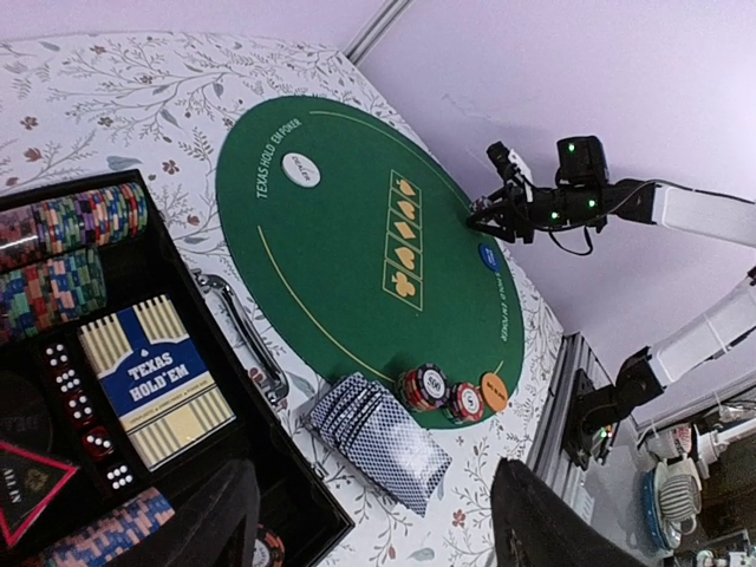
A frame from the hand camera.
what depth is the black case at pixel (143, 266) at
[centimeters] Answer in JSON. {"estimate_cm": 24.9}
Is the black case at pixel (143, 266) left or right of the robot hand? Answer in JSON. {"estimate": "left"}
